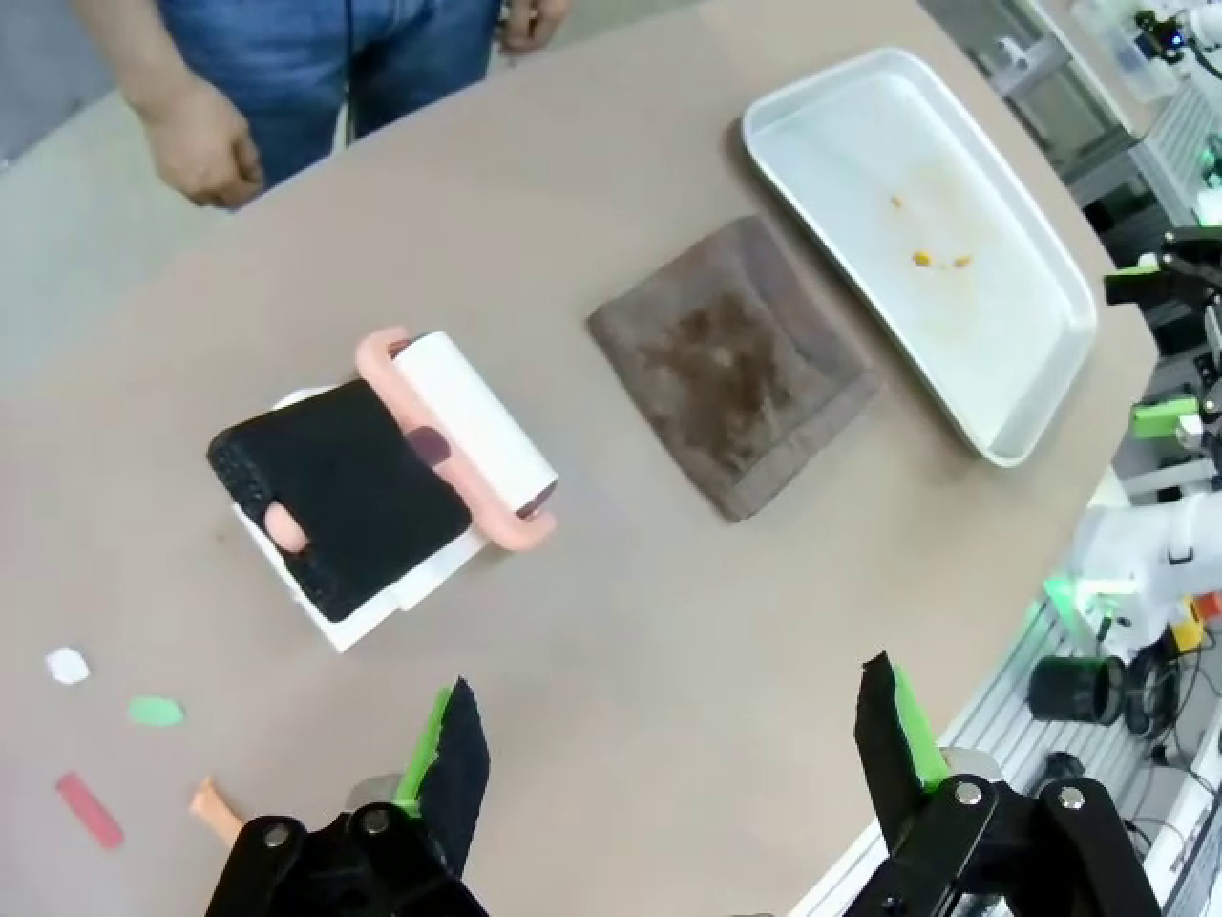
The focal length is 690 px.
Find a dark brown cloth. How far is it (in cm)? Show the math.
Location: (722, 352)
Opposite edges: (665, 268), (806, 458)
Size in pixels = sqrt((806 - 665)^2 + (458 - 268)^2) = 237 px
True size ≈ 15.6 cm
Depth = focal length * true size / size in pixels = 690 * 15.6 / 237 = 45.4 cm
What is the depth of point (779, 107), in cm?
50.3
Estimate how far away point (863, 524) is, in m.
0.472
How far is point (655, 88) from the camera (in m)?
0.491
